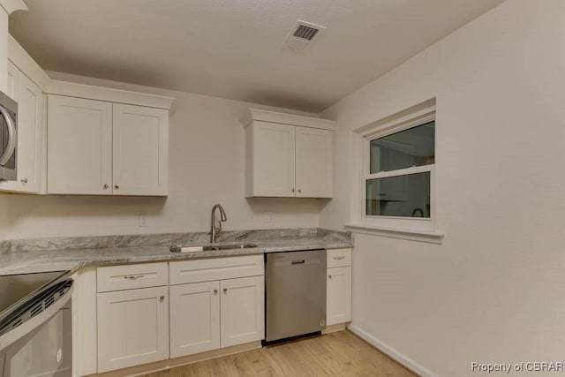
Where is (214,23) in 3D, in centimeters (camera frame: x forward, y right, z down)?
(176, -44, -105)

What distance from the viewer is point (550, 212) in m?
1.38

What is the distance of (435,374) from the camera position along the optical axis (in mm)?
1922

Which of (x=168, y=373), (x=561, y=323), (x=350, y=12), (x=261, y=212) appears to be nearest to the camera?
(x=561, y=323)

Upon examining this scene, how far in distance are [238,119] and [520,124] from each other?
239cm

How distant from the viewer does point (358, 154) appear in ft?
9.39

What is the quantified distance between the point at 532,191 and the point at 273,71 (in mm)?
1972

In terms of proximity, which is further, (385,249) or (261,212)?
(261,212)

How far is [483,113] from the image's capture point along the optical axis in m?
1.68

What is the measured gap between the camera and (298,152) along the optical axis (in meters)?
2.96

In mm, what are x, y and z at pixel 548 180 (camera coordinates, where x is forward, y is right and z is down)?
(1387, 1339, -40)

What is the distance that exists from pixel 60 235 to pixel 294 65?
7.95ft

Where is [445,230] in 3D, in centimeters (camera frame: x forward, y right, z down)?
(189, 112, 29)

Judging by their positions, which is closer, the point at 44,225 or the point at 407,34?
the point at 407,34

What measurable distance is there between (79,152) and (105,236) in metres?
0.76

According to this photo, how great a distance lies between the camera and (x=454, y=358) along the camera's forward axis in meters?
1.81

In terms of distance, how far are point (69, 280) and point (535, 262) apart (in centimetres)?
255

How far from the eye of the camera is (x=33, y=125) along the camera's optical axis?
193 centimetres

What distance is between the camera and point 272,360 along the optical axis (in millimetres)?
2242

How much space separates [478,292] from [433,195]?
696 millimetres

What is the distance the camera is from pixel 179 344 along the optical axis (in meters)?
2.13

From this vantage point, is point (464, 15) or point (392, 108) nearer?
point (464, 15)

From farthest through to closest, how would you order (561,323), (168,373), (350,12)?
(168,373) → (350,12) → (561,323)
